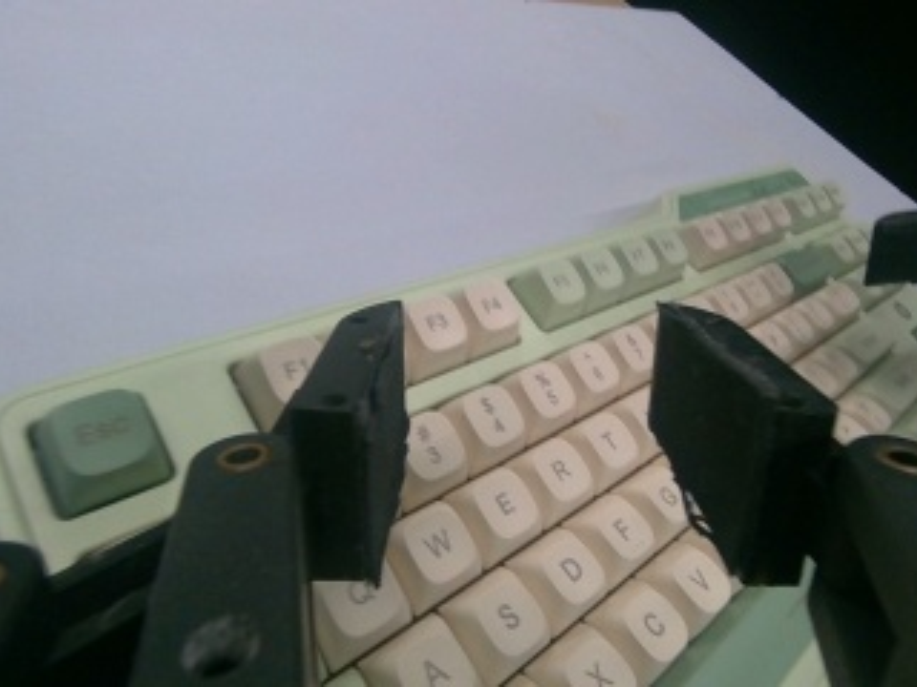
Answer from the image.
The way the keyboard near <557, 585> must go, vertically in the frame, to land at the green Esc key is up.
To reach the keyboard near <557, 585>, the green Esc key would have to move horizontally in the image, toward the right.
